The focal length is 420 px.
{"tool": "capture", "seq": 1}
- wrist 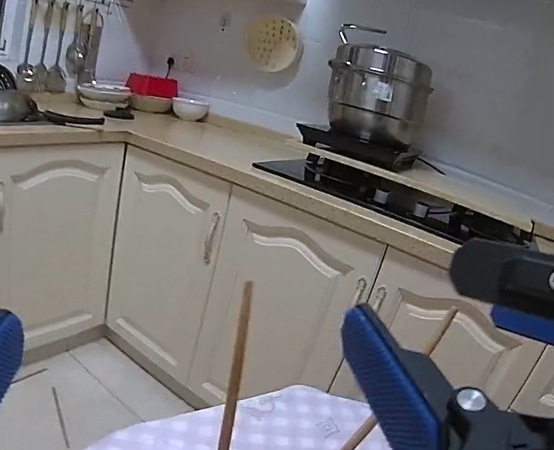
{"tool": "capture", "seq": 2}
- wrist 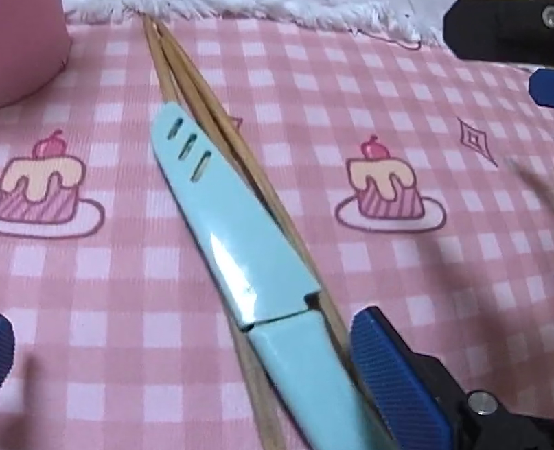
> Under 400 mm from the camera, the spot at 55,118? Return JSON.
{"value": true}
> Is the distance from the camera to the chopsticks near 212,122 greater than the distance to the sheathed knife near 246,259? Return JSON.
{"value": true}
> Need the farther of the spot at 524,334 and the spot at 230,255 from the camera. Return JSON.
{"value": "spot at 524,334"}
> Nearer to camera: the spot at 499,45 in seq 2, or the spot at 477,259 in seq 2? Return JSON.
{"value": "spot at 499,45 in seq 2"}
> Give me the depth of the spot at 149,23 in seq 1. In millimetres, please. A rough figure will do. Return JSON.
{"value_mm": 1723}
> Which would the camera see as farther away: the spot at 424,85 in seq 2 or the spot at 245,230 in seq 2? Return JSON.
{"value": "spot at 424,85 in seq 2"}
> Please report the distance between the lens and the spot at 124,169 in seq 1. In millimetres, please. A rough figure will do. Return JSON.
{"value_mm": 1215}
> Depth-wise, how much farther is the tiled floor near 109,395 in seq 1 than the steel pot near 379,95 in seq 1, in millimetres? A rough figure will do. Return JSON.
{"value_mm": 182}
